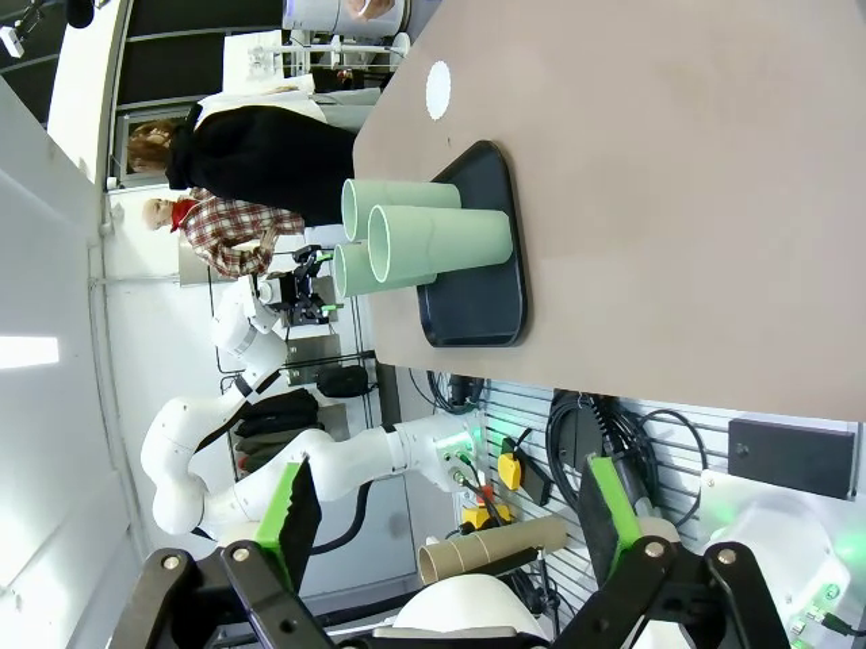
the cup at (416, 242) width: 2.8 inches
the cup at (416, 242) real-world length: 6.7 inches
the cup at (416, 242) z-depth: 20.2 inches
